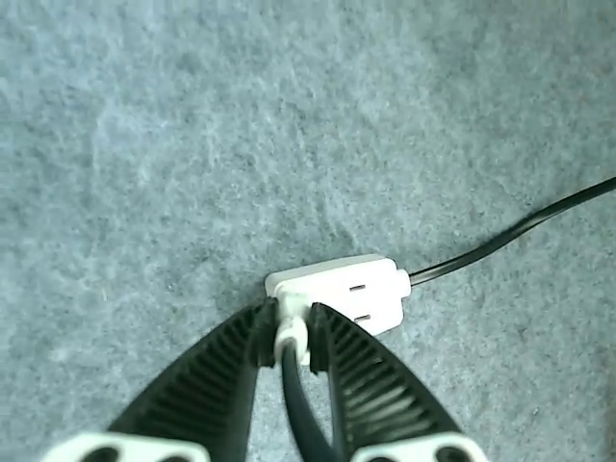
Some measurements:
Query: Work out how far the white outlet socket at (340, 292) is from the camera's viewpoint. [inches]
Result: 6.3 inches
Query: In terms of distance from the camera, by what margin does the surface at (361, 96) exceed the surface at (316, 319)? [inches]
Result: 2.2 inches
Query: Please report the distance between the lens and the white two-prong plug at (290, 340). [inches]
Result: 4.6 inches
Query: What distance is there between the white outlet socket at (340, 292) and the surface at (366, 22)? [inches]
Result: 4.3 inches
